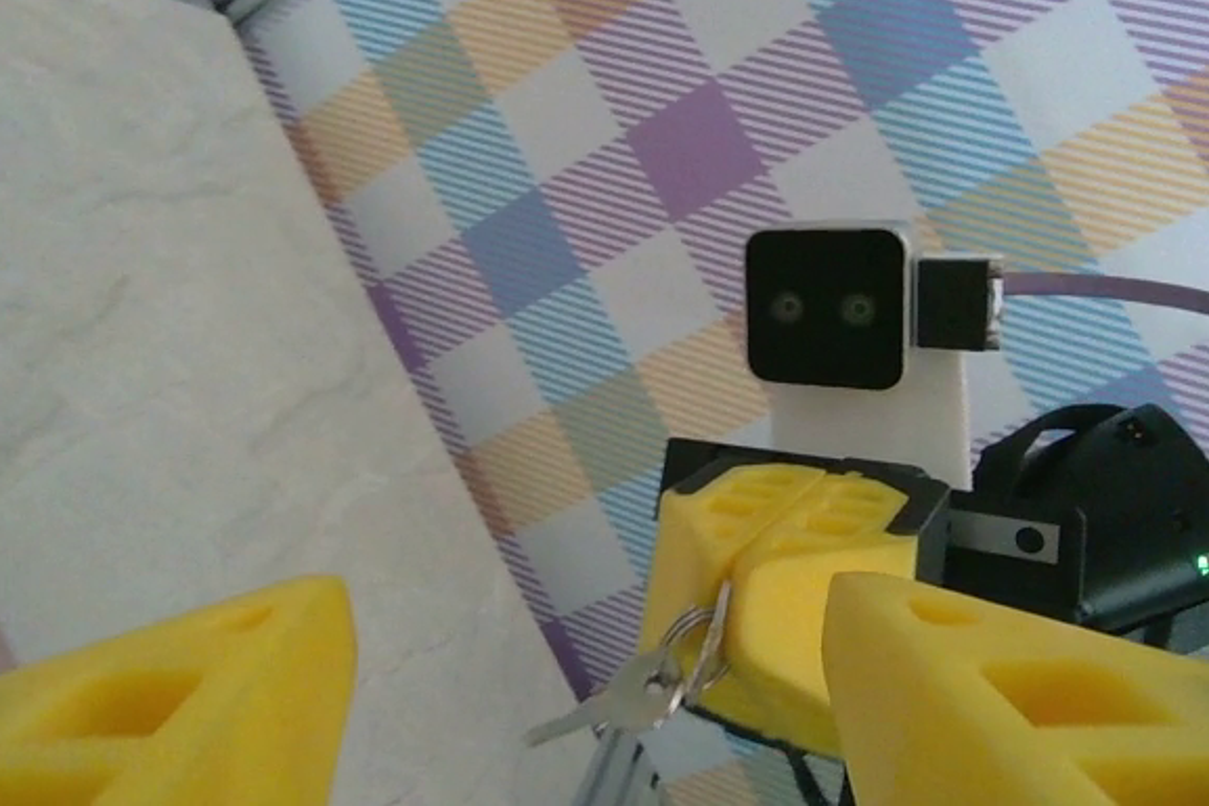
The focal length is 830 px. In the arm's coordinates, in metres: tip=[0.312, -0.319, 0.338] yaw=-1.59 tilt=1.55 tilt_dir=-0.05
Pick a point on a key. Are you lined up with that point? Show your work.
Key: pixel (623, 706)
Where the gripper would land if lowered straight down: below the image
Offset right in the image ≈ 0.045 m
Offset up in the image ≈ 0.024 m
Image right, in the arm's axes = (cos(yaw), sin(yaw)) = (cos(-1.59), sin(-1.59)) = (-0.019, -1.000)
Image up, in the arm's axes = (-sin(yaw), cos(yaw)) = (1.000, -0.019)
Move = offset right × image right + offset up × image up = 0.045 × (-0.019, -1.000) + 0.024 × (1.000, -0.019) = (0.023, -0.045) m
Target = tip + move = (0.312, -0.319) + (0.023, -0.045) = (0.335, -0.364) m
Distance to move = √(0.023² + (-0.045)²) = 0.051 m
Lined up (within 0.02 m)? 0.051 ≥ 0.02, so no
